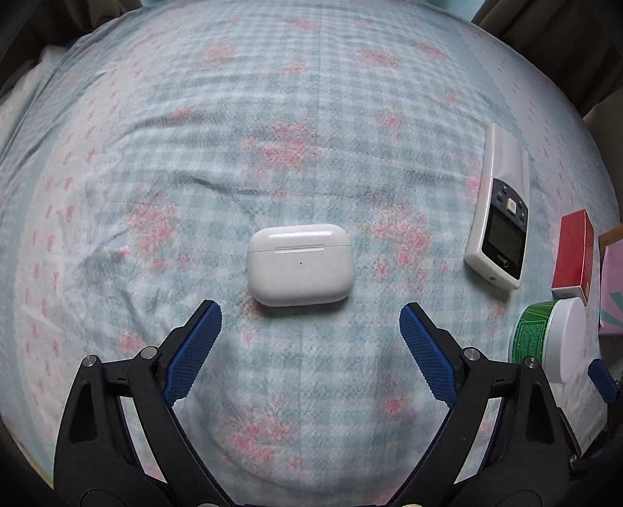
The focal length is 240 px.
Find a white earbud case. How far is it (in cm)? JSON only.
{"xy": [299, 265], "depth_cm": 12.3}
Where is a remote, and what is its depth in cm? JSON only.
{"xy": [500, 209], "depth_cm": 14.2}
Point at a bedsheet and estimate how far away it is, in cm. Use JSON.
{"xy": [273, 98], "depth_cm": 16.7}
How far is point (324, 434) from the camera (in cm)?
10.8
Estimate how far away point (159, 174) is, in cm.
14.5
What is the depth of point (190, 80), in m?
0.17
